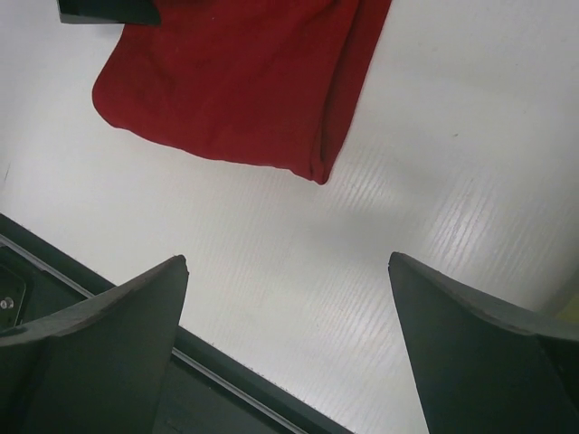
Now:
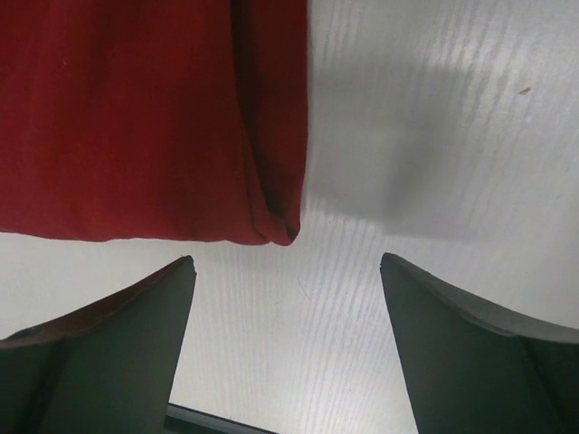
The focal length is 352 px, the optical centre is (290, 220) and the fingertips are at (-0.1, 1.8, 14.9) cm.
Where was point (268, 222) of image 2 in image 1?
[317, 163]
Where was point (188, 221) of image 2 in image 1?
[275, 149]
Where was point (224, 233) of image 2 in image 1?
[291, 164]
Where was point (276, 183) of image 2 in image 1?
[327, 147]
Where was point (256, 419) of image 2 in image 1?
[234, 348]
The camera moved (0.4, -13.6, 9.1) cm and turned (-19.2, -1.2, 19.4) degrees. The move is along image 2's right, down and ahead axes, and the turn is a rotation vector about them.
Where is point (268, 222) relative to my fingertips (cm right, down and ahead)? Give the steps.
Match in image 1: (317, 163)
Lens distortion: small
With the camera's turn undone = (317, 163) rotated by (19.2, 1.2, -19.4) degrees = (283, 24)
Shift in y = 24 - 222 = -198 px
Pixels from centre = 24 - 220 = -196 px
Depth = (focal length * move down - pixels from centre * move ahead) / shift = (352 * (-13.6) - (-196) * 9.1) / (-198) = (-4787.2 - (-1783.6)) / (-198) = -3003.6 / (-198) = 15.2 cm
Right of the camera = (x - centre x) * depth / focal length = (268 - 290) * 15.2 / 352 = -0.9 cm
Down from the camera = (y - centre y) * depth / focal length = (222 - 220) * 15.2 / 352 = 0.1 cm
Offset = (right, down, depth) - fingertips = (-0.9, 0.1, 15.2) - (-0.1, 1.8, 14.9) = (-0.8, -1.7, 0.3) cm
If I closed now, would that point be between the fingertips? maybe
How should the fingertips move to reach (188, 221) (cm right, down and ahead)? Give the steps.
Match in image 1: (275, 149)
Lens distortion: small
With the camera's turn undone = (275, 149) rotated by (19.2, 1.2, -19.4) degrees = (233, 24)
Shift in y = 24 - 221 = -197 px
Pixels from centre = 24 - 220 = -196 px
Depth = (focal length * move down - pixels from centre * move ahead) / shift = (352 * (-13.6) - (-196) * 9.1) / (-197) = (-4787.2 - (-1783.6)) / (-197) = -3003.6 / (-197) = 15.2 cm
Right of the camera = (x - centre x) * depth / focal length = (188 - 290) * 15.2 / 352 = -4.4 cm
Down from the camera = (y - centre y) * depth / focal length = (221 - 220) * 15.2 / 352 = 0.0 cm
Offset = (right, down, depth) - fingertips = (-4.4, 0.0, 15.2) - (-0.1, 1.8, 14.9) = (-4.3, -1.8, 0.3) cm
If I closed now, would that point be between the fingertips? no
